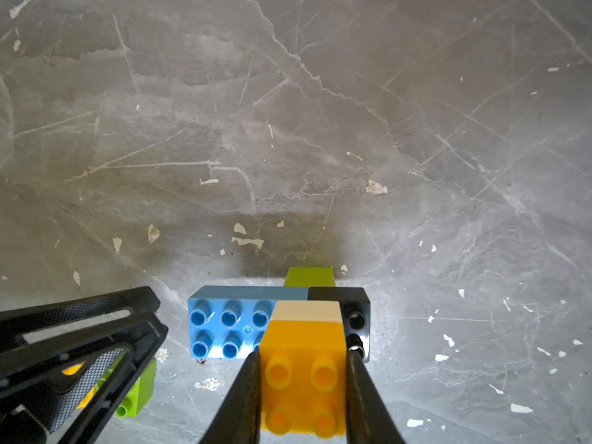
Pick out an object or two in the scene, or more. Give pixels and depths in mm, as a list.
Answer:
- yellow brick (302, 369): 80 mm
- black brick (356, 307): 122 mm

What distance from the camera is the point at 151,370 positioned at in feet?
0.648

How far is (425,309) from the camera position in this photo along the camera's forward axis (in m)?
0.183

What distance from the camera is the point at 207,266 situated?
19.2 centimetres

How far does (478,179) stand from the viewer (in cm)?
17.2

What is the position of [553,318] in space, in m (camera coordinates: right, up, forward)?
(0.188, -0.066, 0.177)

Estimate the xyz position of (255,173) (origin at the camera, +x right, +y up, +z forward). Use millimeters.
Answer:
(-29, 33, 182)

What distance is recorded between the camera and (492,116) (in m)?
0.168

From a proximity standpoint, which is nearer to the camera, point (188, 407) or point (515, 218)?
point (515, 218)

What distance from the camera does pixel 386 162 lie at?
0.575ft

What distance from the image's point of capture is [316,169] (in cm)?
17.9

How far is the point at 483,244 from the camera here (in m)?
0.176

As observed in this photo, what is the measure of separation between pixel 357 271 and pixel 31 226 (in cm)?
25.6

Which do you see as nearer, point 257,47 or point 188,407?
point 257,47

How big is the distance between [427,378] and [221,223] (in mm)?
192

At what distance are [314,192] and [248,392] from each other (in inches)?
5.13

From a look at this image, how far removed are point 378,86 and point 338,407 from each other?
0.176 m
